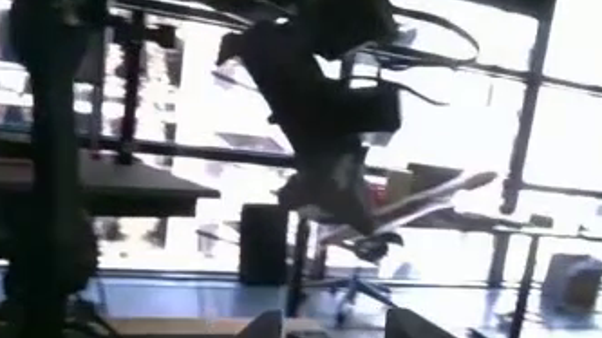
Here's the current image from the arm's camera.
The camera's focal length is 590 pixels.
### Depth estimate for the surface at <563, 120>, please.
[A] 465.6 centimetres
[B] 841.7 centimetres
A

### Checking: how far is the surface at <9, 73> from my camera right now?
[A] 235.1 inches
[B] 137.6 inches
B

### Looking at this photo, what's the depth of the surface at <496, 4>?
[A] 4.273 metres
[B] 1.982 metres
A

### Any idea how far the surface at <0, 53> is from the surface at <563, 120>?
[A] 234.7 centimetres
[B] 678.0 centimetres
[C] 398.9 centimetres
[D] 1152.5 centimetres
C

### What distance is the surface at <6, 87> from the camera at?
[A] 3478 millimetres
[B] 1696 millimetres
A

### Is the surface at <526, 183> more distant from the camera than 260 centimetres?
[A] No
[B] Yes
B

